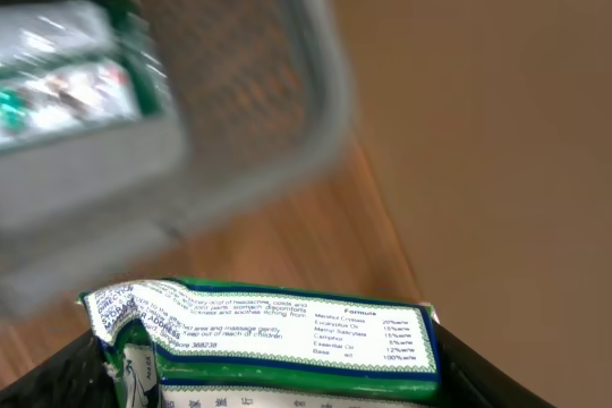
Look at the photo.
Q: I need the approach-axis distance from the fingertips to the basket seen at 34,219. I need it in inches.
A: 10.2 inches.
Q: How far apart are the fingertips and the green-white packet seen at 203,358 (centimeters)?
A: 2.9 centimeters.
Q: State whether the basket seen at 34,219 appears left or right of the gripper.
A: Left.
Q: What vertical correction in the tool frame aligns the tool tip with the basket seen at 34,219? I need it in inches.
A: 4.2 inches down.
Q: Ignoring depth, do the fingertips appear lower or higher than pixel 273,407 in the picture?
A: Higher.
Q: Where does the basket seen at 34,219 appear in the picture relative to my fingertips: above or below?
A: Above.
